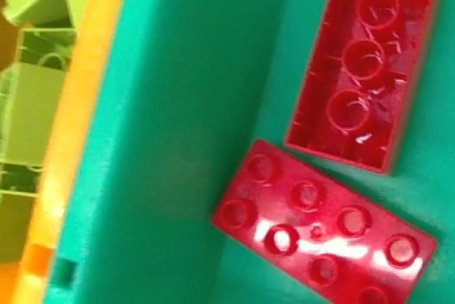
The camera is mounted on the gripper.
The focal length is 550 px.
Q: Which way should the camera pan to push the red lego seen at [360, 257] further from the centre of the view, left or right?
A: left
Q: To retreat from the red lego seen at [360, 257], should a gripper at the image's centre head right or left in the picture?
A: left
